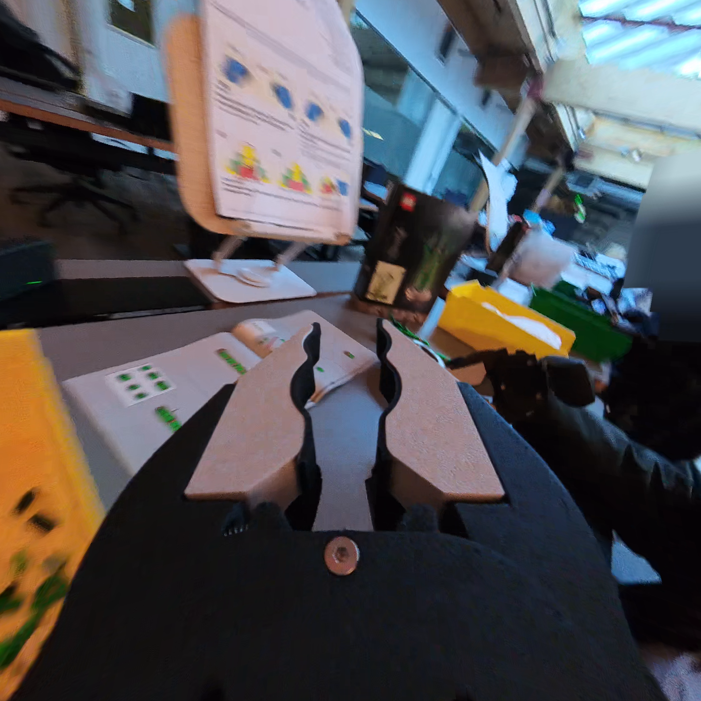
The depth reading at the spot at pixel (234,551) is 5.1 cm.
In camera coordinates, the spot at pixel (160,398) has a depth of 31.8 cm.
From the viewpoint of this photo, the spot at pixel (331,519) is 27.8 cm away.
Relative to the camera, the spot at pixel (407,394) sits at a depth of 8.9 cm.
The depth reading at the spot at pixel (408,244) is 60.0 cm.
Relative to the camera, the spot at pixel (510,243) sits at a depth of 131.2 cm.
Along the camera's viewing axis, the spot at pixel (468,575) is 4.8 cm out.
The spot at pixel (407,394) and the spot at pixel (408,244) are 57.0 cm apart.
